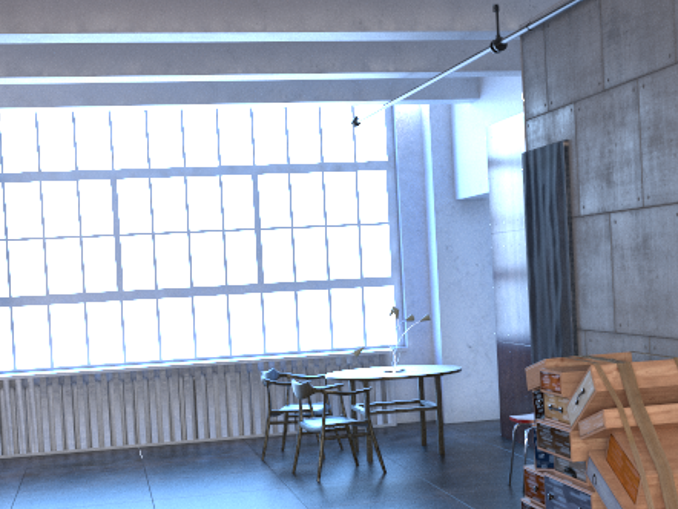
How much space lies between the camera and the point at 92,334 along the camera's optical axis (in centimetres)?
1500

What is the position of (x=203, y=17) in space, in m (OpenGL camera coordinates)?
(-0.93, 1.63, -9.60)

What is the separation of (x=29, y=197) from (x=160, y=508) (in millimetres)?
5332

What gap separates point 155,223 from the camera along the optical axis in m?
15.1

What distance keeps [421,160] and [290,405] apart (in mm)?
3561

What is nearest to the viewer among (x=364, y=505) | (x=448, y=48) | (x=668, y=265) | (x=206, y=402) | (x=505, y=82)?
(x=668, y=265)

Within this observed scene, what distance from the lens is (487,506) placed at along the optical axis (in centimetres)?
977

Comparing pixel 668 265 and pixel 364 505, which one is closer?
pixel 668 265

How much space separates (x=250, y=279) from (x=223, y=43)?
422 centimetres

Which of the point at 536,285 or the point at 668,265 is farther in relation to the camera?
the point at 536,285

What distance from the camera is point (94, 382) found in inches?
577

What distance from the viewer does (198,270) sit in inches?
599

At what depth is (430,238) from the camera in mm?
15402

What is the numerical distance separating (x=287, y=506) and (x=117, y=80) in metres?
3.92

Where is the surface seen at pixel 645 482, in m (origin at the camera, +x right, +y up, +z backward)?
(1.29, -0.96, -5.63)

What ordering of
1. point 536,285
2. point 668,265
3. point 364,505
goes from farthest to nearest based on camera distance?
point 364,505 → point 536,285 → point 668,265

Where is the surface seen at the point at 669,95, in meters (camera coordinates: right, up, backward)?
(1.68, 0.81, -6.83)

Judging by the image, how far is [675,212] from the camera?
6.82 m

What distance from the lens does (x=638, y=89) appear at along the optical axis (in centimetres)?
722

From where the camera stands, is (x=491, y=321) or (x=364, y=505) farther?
(x=491, y=321)

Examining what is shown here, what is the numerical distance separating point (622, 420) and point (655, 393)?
30 cm

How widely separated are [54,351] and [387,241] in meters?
3.85

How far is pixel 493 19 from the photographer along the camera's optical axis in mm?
9954
